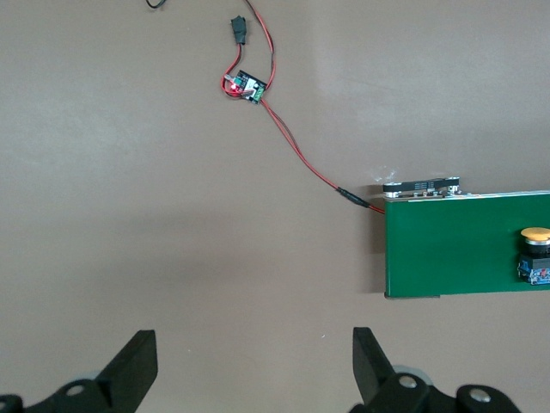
In this image, the small circuit board near column 251, row 88 sits on the gripper's left.
The approach depth from the fingertips to the small circuit board near column 251, row 88 is about 37.6 centimetres.
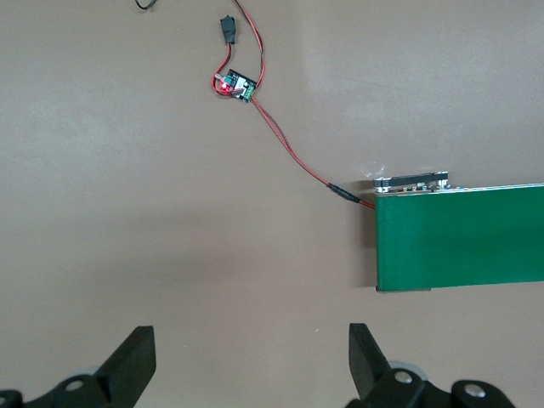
In this image, the small circuit board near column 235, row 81 sits on the gripper's left.
The approach depth from the fingertips to the small circuit board is about 37.7 centimetres.
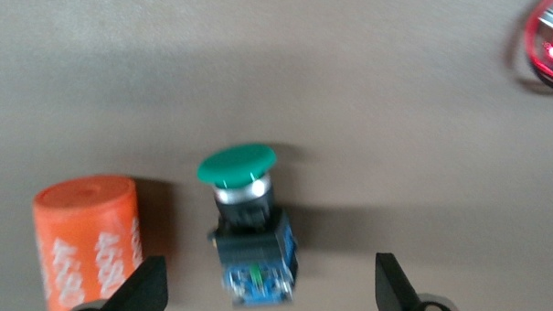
In this image, the green-capped button sits on the gripper's left.
The approach depth from the fingertips to the green-capped button is about 0.6 centimetres.
